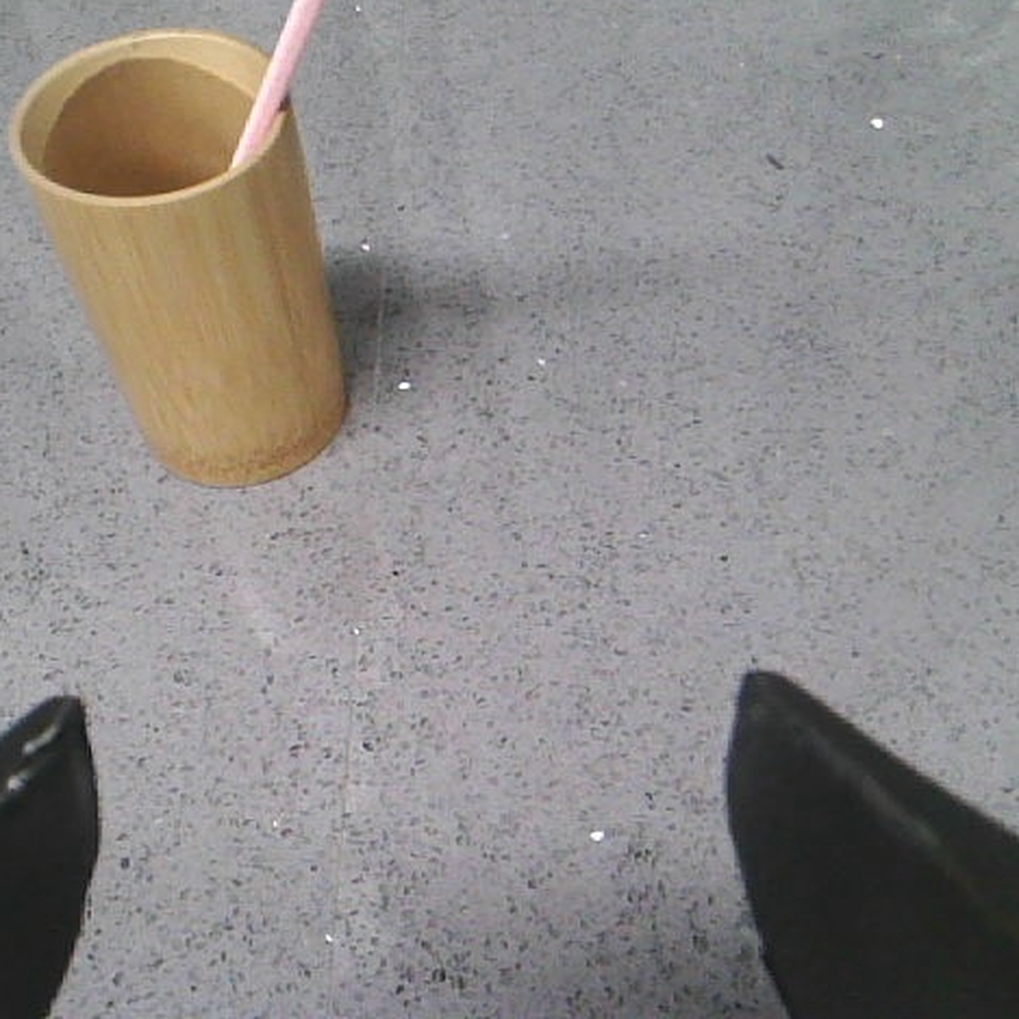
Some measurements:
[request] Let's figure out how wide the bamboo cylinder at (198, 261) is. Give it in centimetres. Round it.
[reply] I'd put it at 7 cm.
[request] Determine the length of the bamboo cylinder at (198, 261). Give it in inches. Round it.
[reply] Somewhere around 6 in.
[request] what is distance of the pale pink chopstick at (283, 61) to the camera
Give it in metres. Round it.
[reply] Around 0.28 m.
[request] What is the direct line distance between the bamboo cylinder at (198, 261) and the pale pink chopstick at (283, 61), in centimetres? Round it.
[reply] I'd say 6 cm.
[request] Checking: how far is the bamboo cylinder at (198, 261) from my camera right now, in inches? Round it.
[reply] 12 in or so.
